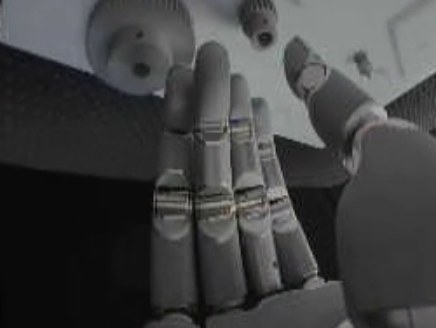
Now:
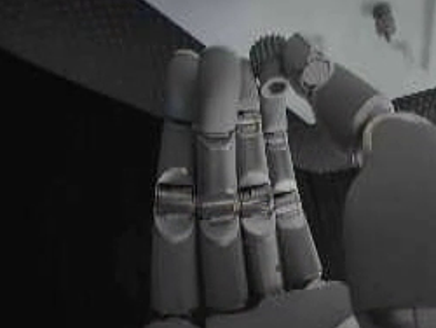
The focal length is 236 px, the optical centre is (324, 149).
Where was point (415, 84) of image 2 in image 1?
[399, 90]
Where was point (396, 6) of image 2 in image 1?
[370, 50]
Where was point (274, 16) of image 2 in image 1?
[285, 88]
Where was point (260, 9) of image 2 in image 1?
[274, 87]
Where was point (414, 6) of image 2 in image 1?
[382, 44]
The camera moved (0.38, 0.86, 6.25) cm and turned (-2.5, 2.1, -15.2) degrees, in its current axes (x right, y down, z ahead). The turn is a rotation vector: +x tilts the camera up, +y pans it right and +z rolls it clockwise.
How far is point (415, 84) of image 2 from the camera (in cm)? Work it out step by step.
Match in image 1: (399, 90)
Lens distortion: too large to triangulate
Depth by eye ≈ 26.5 cm
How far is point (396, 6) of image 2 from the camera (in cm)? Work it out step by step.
Match in image 1: (370, 50)
Lens distortion: too large to triangulate
Depth by eye ≈ 14.8 cm
